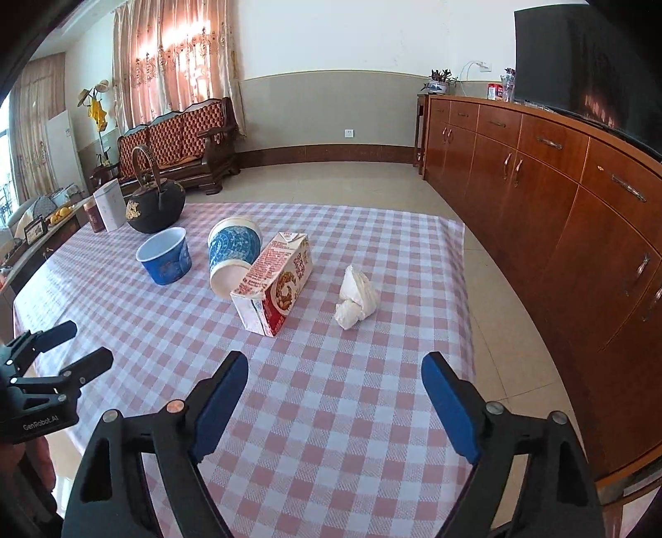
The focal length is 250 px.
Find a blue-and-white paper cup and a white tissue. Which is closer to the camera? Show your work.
Blue-and-white paper cup: at (235, 238), depth ~ 26.8 cm
White tissue: at (359, 296), depth ~ 22.8 cm
Compare the depths: 22.8 < 26.8
Closer to the camera: white tissue
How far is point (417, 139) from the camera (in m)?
2.06
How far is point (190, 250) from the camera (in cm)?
36.9
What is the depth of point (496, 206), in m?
0.99
